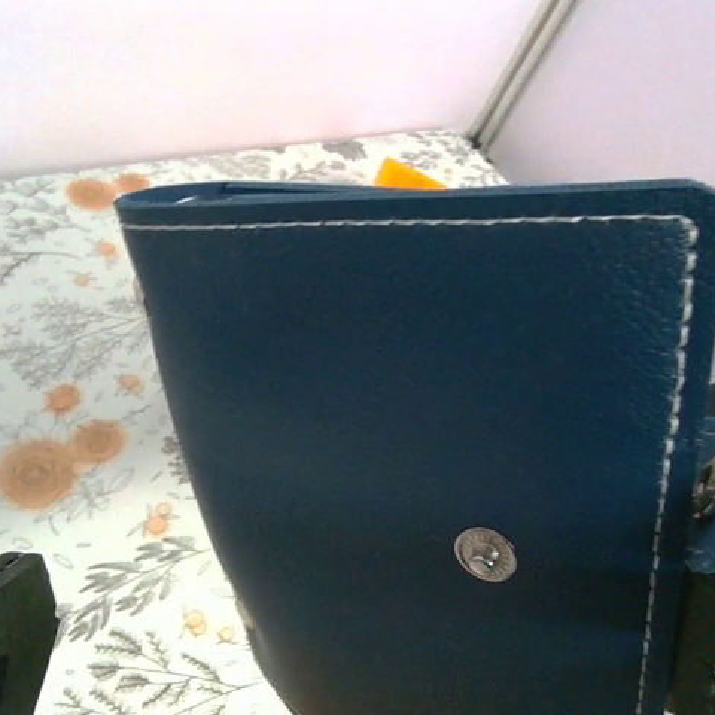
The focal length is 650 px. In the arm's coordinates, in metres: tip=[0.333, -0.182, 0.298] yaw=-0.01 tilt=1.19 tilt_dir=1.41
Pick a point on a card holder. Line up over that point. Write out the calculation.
Card holder: at (434, 349)
Spot straight below the gripper: (314, 632)
Gap right in the image ~ -0.002 m
Gap up in the image ~ 0.016 m
Image right, in the arm's axes = (cos(yaw), sin(yaw)) = (cos(-0.01), sin(-0.01)) = (1.000, -0.010)
Image up, in the arm's axes = (-sin(yaw), cos(yaw)) = (0.010, 1.000)
Move = gap right * image right + gap up * image up = -0.002 * (1.000, -0.010) + 0.016 * (0.010, 1.000) = (-0.002, 0.016) m
Goal = tip + move = (0.333, -0.182) + (-0.002, 0.016) = (0.331, -0.166) m
Length of the move = sqrt((-0.002)**2 + 0.016**2) = 0.016 m
Lined up before moving (within 0.02 m)? 0.016 < 0.02, so yes
